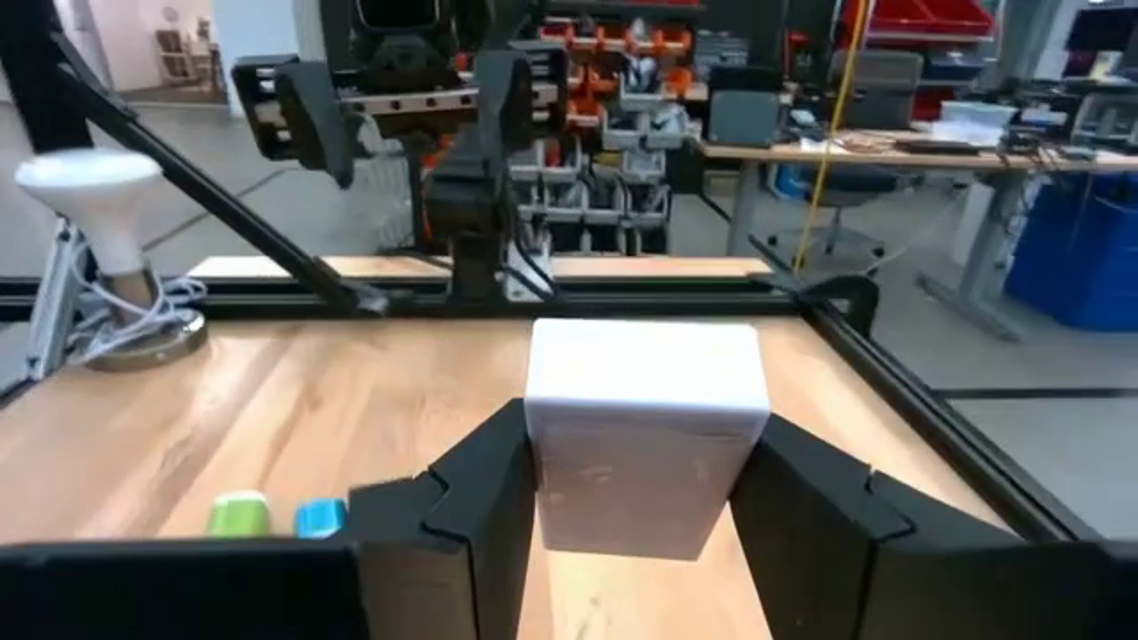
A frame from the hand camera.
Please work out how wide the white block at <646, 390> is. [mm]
33 millimeters
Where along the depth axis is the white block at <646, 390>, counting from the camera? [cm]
8 centimeters
